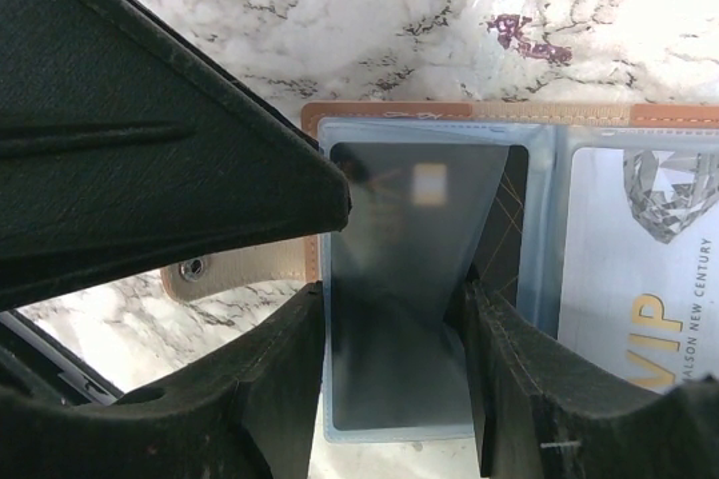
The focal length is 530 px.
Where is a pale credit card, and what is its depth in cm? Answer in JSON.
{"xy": [690, 247], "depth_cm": 12.6}
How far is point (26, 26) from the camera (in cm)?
7.7
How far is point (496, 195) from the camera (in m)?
0.142
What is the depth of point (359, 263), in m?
0.141
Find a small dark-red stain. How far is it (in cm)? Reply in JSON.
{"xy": [508, 24], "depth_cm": 14.5}
